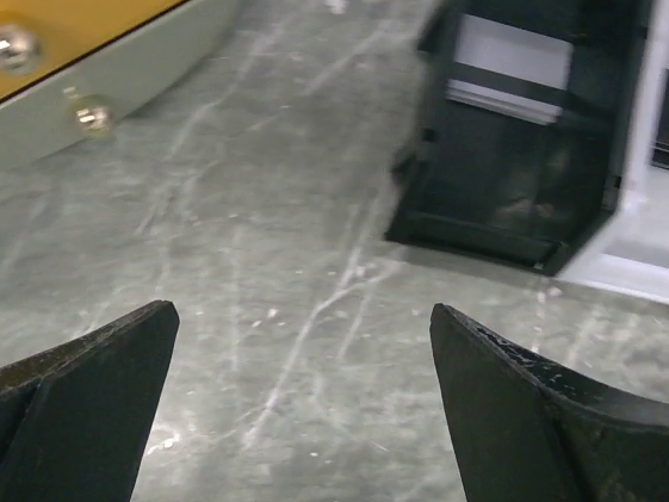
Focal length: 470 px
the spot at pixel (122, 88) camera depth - 26 centimetres
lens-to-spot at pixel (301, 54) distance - 33 centimetres
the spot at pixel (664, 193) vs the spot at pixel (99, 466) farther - the spot at pixel (664, 193)
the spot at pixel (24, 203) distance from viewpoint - 30 centimetres
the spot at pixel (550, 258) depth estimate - 30 centimetres
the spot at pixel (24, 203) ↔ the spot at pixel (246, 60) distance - 18 centimetres
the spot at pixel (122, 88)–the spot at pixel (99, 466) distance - 22 centimetres
